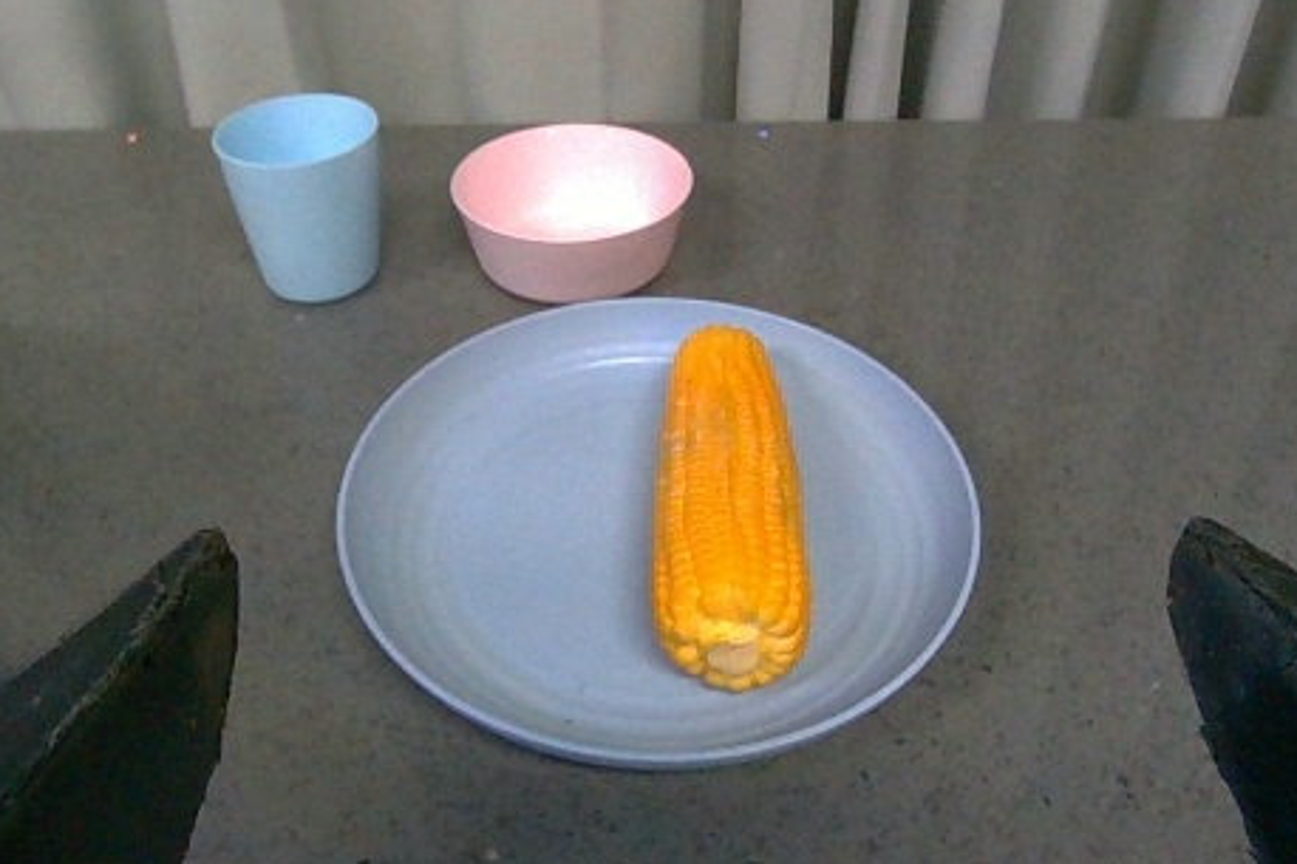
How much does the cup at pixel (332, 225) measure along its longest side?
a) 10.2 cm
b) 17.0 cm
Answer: a
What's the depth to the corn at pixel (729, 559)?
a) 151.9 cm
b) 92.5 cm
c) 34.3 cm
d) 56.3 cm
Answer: c
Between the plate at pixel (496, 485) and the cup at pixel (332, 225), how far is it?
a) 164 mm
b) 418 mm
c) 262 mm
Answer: a
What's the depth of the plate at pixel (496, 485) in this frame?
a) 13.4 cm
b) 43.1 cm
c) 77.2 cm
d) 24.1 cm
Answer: b
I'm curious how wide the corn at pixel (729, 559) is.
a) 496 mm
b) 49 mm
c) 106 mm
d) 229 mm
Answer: b
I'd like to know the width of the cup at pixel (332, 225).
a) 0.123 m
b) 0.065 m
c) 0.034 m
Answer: b
